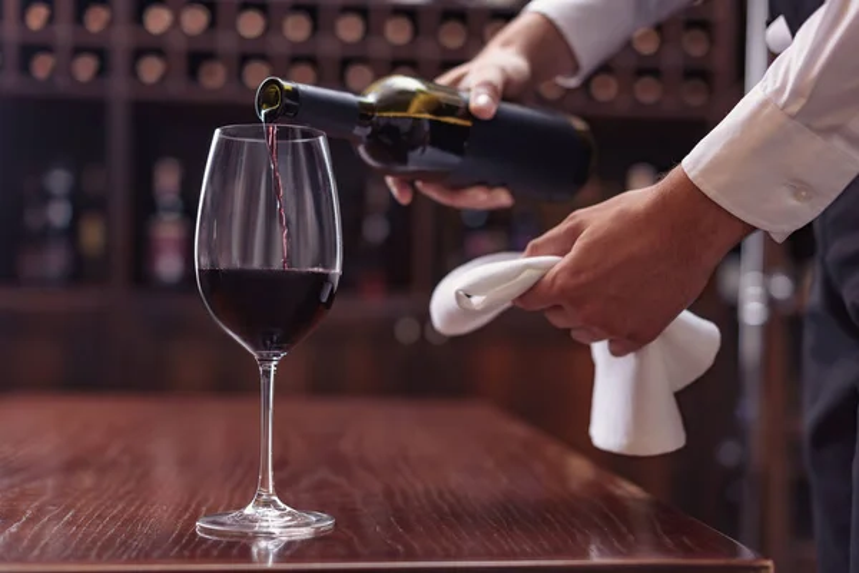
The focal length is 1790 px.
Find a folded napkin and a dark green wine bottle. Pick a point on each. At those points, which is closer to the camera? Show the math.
Folded napkin: at (616, 378), depth ~ 120.6 cm
Dark green wine bottle: at (443, 136), depth ~ 135.6 cm
Depths: 120.6 < 135.6
Answer: folded napkin
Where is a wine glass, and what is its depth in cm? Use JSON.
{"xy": [267, 278], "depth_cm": 101.9}
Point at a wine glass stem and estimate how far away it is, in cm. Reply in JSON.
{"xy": [267, 433], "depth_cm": 101.9}
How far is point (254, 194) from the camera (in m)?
1.02
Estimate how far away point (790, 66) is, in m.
1.10
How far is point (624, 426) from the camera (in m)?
1.19
